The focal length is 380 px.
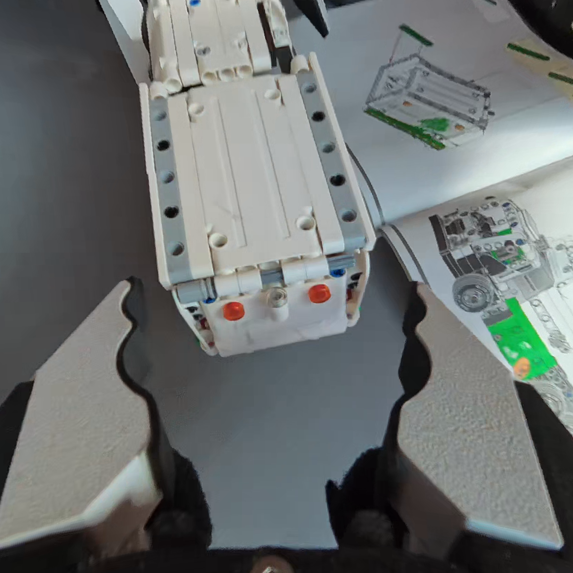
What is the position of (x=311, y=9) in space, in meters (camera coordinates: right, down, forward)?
(0.014, -0.165, 0.248)

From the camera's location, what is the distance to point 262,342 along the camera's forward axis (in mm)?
162

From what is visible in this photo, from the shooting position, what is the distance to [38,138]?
0.294 m

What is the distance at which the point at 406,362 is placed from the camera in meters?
0.106

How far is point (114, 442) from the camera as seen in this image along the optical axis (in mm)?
69

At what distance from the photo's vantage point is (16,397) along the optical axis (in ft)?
0.259

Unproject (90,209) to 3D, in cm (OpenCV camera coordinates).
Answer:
(-13.8, -5.1, 26.8)

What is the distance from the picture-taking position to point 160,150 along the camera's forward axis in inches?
6.33

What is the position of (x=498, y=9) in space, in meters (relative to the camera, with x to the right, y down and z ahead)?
(0.161, -0.209, 0.319)

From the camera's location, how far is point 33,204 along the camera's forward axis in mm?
270

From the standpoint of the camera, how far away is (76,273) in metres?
0.248

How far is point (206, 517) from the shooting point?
7.34 inches
